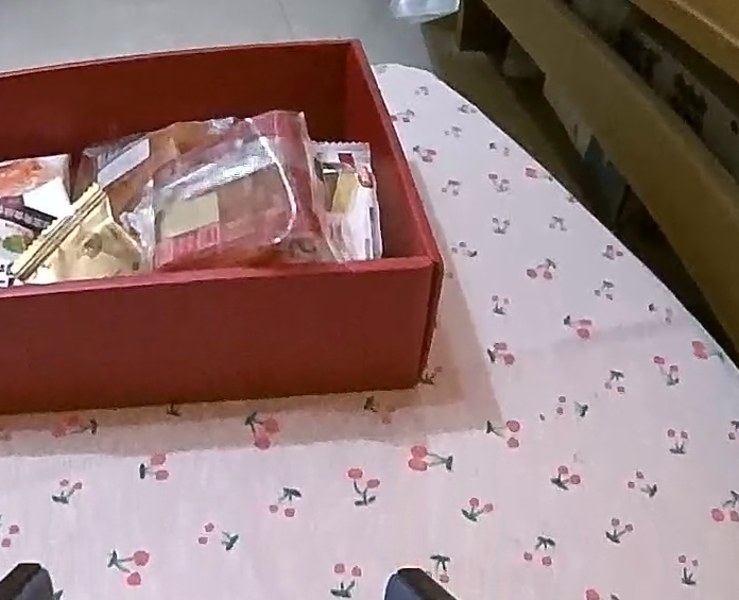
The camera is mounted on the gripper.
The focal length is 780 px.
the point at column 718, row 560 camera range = 27.5 cm
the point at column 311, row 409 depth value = 31.4 cm
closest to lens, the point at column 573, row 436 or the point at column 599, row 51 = The point at column 573, row 436
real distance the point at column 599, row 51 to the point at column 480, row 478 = 33.0 cm
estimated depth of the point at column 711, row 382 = 34.3 cm
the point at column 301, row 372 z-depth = 30.4 cm
